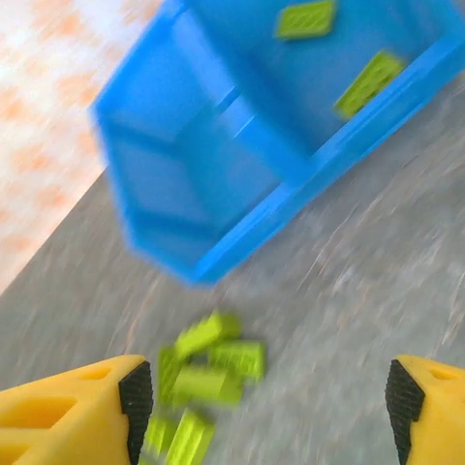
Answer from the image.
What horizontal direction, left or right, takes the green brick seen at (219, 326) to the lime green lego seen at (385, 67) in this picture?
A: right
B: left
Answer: A
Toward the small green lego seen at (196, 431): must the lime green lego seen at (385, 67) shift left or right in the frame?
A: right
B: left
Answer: B
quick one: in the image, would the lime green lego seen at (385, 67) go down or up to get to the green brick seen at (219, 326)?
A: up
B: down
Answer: B
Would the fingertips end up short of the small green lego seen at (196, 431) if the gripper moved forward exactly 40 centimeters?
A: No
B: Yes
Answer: A
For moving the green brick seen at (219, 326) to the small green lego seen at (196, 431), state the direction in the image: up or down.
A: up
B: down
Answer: B
